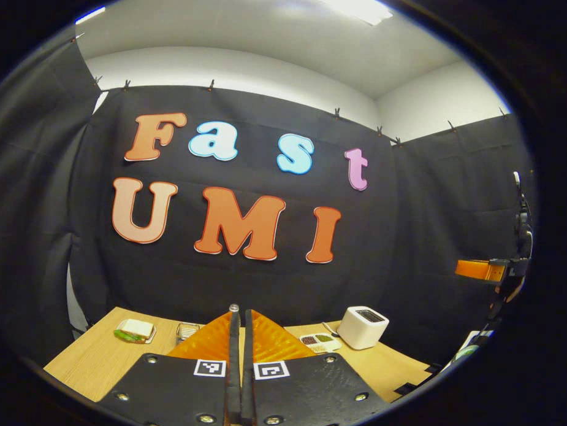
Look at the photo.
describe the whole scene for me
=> A fisheye view looks over a gripper with two orange fingers towards a light wooden table with a white boxy object and a few small items on it. Black cloth hangs around the table, with big colourful letters spelling "Fast UMI" on it. Above the cloth are pale walls and a ceiling with a bright light.
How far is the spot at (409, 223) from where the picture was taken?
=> 1037 mm
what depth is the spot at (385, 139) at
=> 1211 mm
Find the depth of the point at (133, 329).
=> 399 mm
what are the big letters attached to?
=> The big letters are on the black cloth hanging behind the table.
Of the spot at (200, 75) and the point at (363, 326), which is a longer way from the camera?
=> the spot at (200, 75)
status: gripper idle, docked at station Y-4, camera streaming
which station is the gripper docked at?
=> It's docked at station Y-4.
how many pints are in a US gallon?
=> There are 8 US pints in a US gallon.
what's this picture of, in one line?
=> It's a fisheye view from a gripper facing a tabletop and a black cloth backdrop with colourful lettering.
